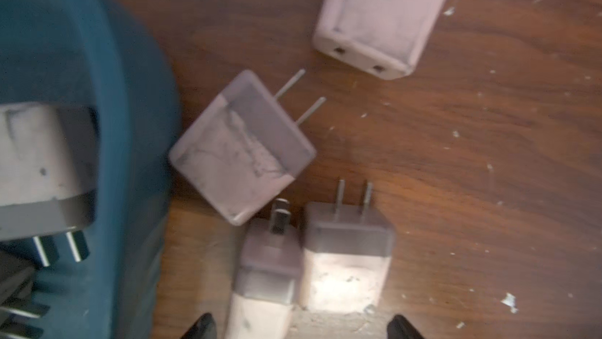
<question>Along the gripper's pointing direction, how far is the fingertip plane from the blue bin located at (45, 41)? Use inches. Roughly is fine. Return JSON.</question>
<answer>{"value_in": 2}</answer>
